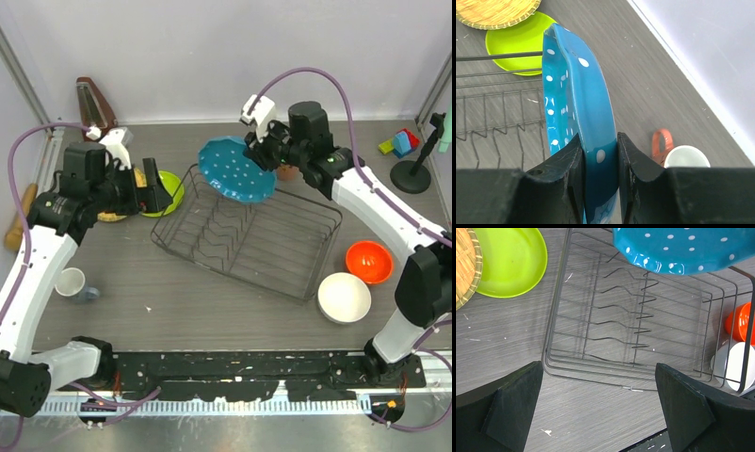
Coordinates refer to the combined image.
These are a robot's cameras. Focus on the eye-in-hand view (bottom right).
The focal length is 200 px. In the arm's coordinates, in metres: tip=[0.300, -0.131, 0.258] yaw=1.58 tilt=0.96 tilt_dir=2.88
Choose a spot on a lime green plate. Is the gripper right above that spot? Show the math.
Lime green plate: at (511, 261)
Going straight down, the gripper lands at: (551, 355)
Offset right in the image ≈ -0.072 m
Offset up in the image ≈ 0.161 m
Image right, in the arm's axes = (cos(yaw), sin(yaw)) = (cos(1.58), sin(1.58)) = (-0.009, 1.000)
Image up, in the arm's axes = (-sin(yaw), cos(yaw)) = (-1.000, -0.009)
Move = offset right · image right + offset up · image up = -0.072 · (-0.009, 1.000) + 0.161 · (-1.000, -0.009) = (-0.160, -0.073) m
New position = tip + move = (0.300, -0.131) + (-0.160, -0.073) = (0.140, -0.204) m
Distance to move = √((-0.160)² + (-0.073)²) = 0.176 m
Lined up (within 0.02 m)? 0.176 ≥ 0.02, so no
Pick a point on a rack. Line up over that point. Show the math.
Rack: at (646, 321)
Going straight down, the gripper lands at: (551, 355)
Offset right in the image ≈ 0.206 m
Offset up in the image ≈ 0.072 m
Image right, in the arm's axes = (cos(yaw), sin(yaw)) = (cos(1.58), sin(1.58)) = (-0.009, 1.000)
Image up, in the arm's axes = (-sin(yaw), cos(yaw)) = (-1.000, -0.009)
Move = offset right · image right + offset up · image up = 0.206 · (-0.009, 1.000) + 0.072 · (-1.000, -0.009) = (-0.074, 0.205) m
New position = tip + move = (0.300, -0.131) + (-0.074, 0.205) = (0.226, 0.074) m
Distance to move = √((-0.074)² + 0.205²) = 0.218 m
Lined up to begin with (within 0.02 m)? 0.218 ≥ 0.02, so no
